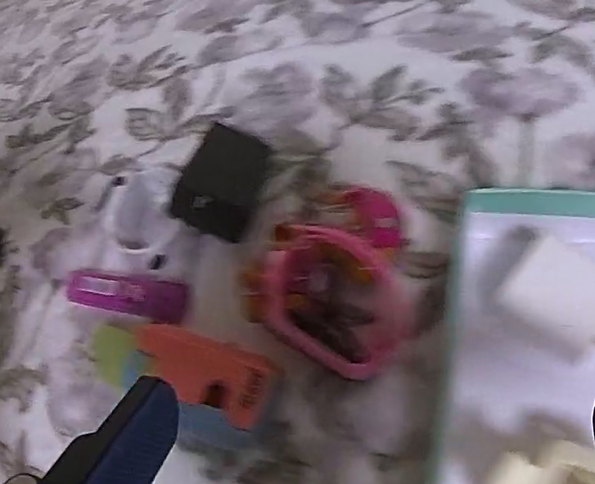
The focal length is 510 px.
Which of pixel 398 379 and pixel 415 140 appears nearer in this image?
pixel 398 379

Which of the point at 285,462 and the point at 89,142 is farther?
the point at 89,142

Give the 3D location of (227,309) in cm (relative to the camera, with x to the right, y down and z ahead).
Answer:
(-3.4, 3.3, 24.1)

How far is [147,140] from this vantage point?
331 millimetres

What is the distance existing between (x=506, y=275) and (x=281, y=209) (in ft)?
0.39

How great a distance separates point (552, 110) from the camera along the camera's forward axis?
0.836 ft

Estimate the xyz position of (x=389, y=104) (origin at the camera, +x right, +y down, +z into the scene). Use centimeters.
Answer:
(5.3, -8.2, 29.0)

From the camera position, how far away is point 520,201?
0.659ft

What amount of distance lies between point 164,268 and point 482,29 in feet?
0.85

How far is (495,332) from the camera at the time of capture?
0.647 ft

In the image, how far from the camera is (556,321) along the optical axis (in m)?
0.17

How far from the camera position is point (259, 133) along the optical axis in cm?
30.3

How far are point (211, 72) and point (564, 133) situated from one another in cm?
24.4

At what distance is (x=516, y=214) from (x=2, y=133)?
432mm

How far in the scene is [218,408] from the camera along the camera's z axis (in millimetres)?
198

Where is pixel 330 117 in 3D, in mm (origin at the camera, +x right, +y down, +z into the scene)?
(19, -74, 295)

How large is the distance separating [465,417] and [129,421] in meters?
0.14

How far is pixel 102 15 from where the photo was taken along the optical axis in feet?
1.59

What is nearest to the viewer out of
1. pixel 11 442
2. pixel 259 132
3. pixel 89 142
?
pixel 11 442

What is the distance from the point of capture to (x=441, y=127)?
0.886ft

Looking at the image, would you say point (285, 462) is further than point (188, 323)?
No

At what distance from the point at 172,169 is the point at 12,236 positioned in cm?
13.3

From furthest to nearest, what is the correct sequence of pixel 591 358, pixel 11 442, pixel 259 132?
pixel 259 132 → pixel 11 442 → pixel 591 358
